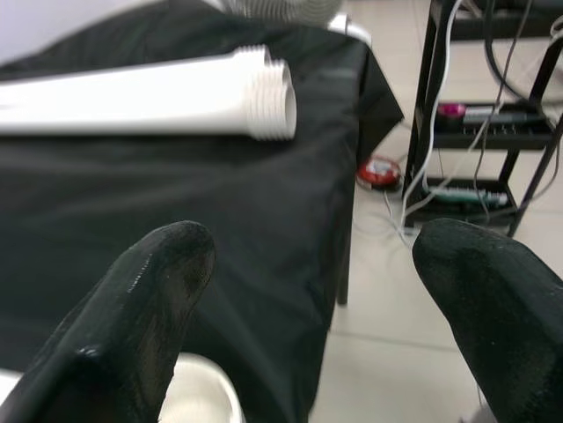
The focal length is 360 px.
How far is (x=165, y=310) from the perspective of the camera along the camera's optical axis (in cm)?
6.9

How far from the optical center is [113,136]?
0.355 m

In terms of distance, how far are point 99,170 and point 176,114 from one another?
8.3cm

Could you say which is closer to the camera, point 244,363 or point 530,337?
point 530,337

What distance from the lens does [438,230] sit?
92 millimetres

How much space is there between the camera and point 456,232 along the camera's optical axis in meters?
0.087

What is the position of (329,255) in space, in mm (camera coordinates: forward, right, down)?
(235, 29, 29)

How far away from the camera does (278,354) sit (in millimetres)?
172

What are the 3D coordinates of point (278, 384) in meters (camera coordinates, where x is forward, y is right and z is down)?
(0.162, -0.003, 0.078)

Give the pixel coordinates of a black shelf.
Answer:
[493, 132]

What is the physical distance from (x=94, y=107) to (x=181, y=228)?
0.332 m

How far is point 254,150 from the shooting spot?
12.24 inches

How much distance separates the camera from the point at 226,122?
0.318 m

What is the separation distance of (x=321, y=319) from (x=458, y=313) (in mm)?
126

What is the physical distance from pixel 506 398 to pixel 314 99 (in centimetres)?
36.1

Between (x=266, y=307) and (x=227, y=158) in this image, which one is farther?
(x=227, y=158)

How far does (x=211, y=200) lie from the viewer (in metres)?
0.260

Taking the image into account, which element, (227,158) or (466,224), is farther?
(227,158)
